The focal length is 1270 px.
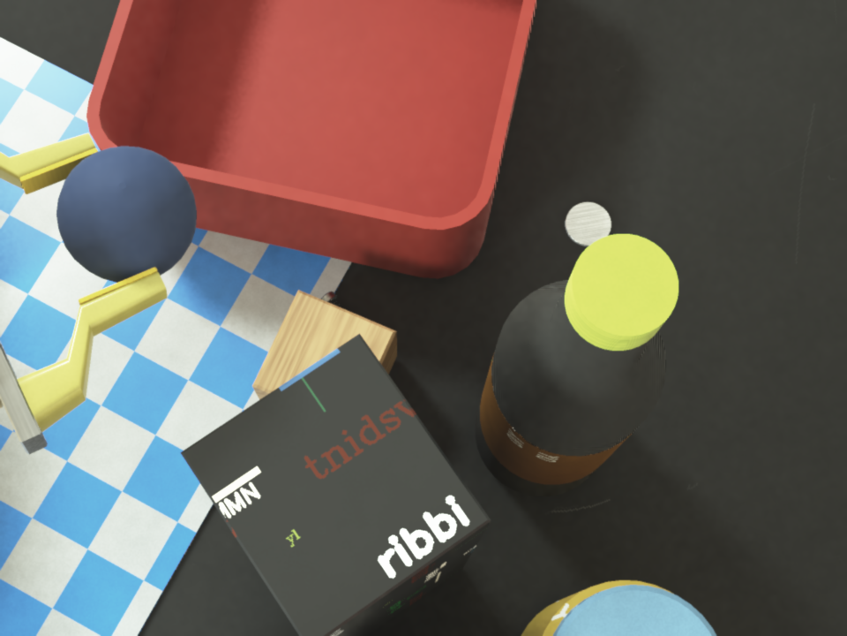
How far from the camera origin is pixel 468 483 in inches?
22.57

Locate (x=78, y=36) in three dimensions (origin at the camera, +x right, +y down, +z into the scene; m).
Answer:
(-0.170, -0.139, 0.629)

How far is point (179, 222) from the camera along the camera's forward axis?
1.186 ft

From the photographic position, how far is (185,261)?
23.48 inches

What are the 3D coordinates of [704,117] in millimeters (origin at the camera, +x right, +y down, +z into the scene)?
(137, -98, 622)

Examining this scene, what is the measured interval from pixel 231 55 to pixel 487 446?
23.3cm

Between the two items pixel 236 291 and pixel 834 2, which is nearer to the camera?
pixel 236 291

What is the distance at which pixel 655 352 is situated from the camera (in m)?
0.426

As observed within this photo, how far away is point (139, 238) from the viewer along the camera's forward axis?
1.164 ft

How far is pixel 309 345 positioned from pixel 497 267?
0.109m

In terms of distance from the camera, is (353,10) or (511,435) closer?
(511,435)

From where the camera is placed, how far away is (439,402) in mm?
583

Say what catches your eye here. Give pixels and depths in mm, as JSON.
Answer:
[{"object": "coin", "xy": [588, 223], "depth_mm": 604}, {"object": "ball", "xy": [126, 213], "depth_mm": 352}]

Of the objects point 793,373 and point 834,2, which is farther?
point 834,2

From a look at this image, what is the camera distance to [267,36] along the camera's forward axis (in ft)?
2.048

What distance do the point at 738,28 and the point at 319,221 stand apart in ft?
0.793

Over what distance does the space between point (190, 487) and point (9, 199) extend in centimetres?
16.4

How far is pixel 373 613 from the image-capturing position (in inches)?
16.52
